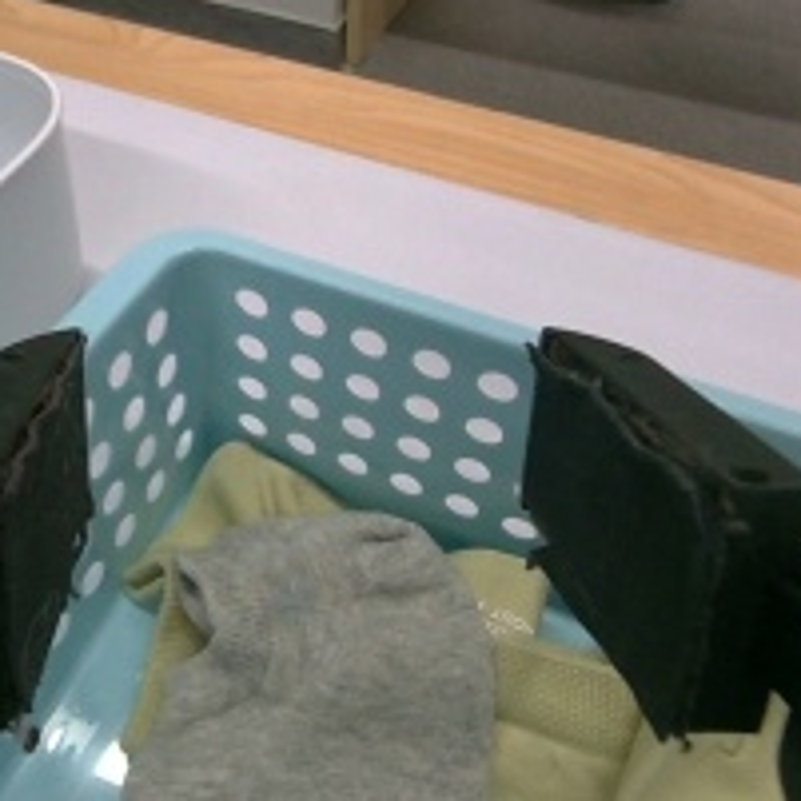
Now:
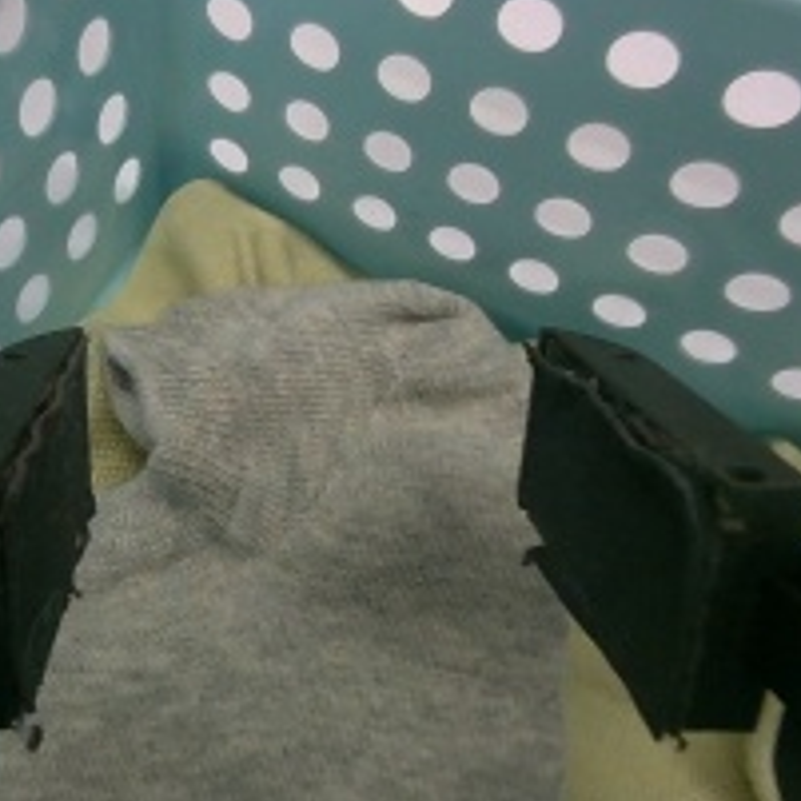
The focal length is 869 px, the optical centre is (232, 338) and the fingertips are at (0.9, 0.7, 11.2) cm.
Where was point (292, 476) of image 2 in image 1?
[303, 648]
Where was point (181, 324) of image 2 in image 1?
[225, 546]
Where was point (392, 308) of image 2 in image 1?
[364, 533]
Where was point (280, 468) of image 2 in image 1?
[295, 643]
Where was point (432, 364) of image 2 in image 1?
[391, 571]
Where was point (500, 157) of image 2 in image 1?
[427, 434]
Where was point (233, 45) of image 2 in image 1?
[253, 362]
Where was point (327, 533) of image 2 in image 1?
[326, 685]
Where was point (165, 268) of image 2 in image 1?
[212, 505]
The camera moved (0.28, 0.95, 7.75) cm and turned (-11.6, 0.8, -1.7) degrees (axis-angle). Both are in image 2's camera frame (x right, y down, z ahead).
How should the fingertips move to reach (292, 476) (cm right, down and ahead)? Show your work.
In image 1: (303, 648)
Lens distortion: small, but the point shifts too little to triangulate reliably
Estimated depth ≈ 12.2 cm
Right of the camera = (x - centre x) × depth / focal length = (292 - 232) × 12.2 / 869 = 0.8 cm
Down from the camera = (y - centre y) × depth / focal length = (476 - 338) × 12.2 / 869 = 1.9 cm
Offset = (right, down, depth) - fingertips = (0.8, 1.9, 12.2) - (0.9, 0.7, 11.2) = (-0.1, 1.2, 1.0) cm
Between the fingers? maybe
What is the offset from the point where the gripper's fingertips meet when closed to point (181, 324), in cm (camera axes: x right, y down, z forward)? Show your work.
In image 1: (225, 546)
Lens distortion: small
Corrected for the turn = (225, 546) rotated by (11.6, -0.8, 1.7) degrees = (210, 366)
Parallax in y = 366 - 324 = 42 px
Pixels from centre = 366 - 338 = 28 px
Depth = (focal length × move down - pixels from centre × move ahead) / parallax = (869 × 0.95 - 28 × 7.75) / 42 = (825.55 - 217) / 42 = 608.55 / 42 = 14.5 cm
Right of the camera = (x - centre x) × depth / focal length = (181 - 232) × 14.5 / 869 = -0.9 cm
Down from the camera = (y - centre y) × depth / focal length = (324 - 338) × 14.5 / 869 = -0.2 cm
Offset = (right, down, depth) - fingertips = (-0.9, -0.2, 14.5) - (0.9, 0.7, 11.2) = (-1.8, -0.9, 3.3) cm
Between the fingers? no
